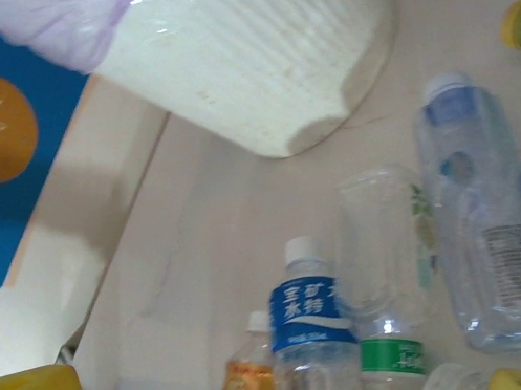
**Question:** From the tips of the fingers, how far is it to the blue-labelled bottle near (306, 365)?
**Answer:** That's about 17.6 cm.

